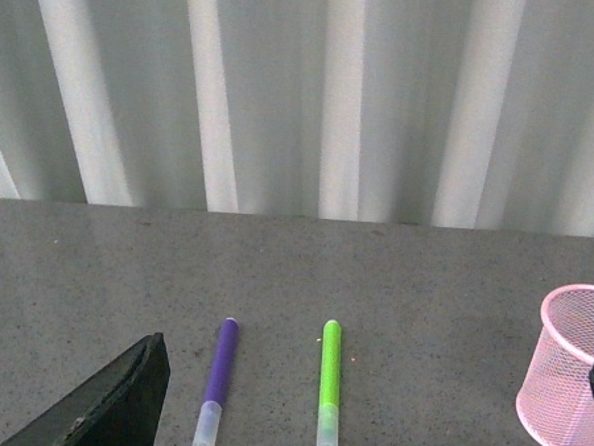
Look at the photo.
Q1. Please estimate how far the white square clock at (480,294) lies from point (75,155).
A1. white square clock not found

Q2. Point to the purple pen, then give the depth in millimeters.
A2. (214,383), 420 millimeters

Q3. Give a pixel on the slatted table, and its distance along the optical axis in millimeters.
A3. not found

